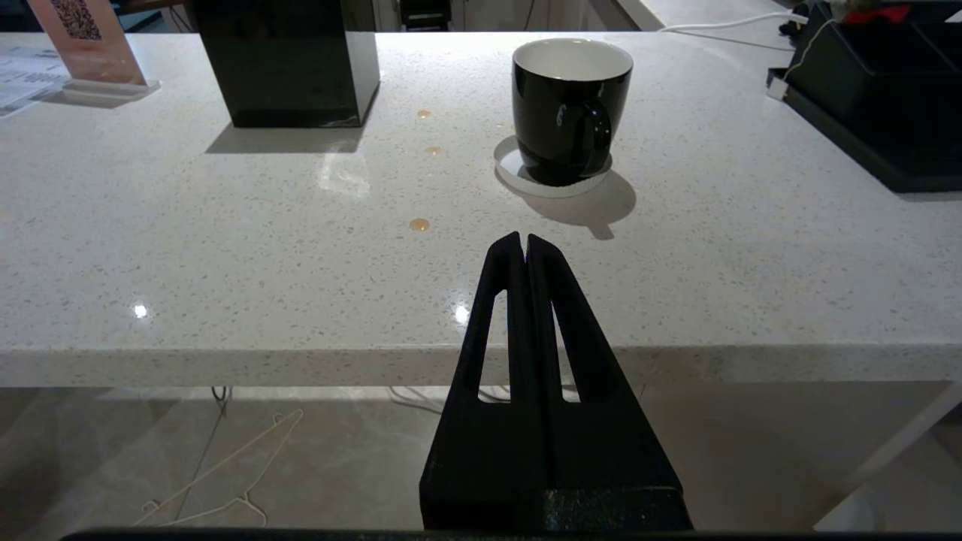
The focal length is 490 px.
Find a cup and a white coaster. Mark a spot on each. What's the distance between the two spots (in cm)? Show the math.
Cup: pixel (576, 132), depth ≈ 35.5 cm
White coaster: pixel (509, 166), depth ≈ 42.5 cm
Gap in the image plane ≈ 4.5 cm
Depth gap = 42.5 - 35.5 = 7.0 cm
Distance = √(gap in the image plane² + depth gap²) = √(4.5² + 7.0²) = 8.3 cm
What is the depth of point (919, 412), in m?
0.339
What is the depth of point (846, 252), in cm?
35.0
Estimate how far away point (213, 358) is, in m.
0.295
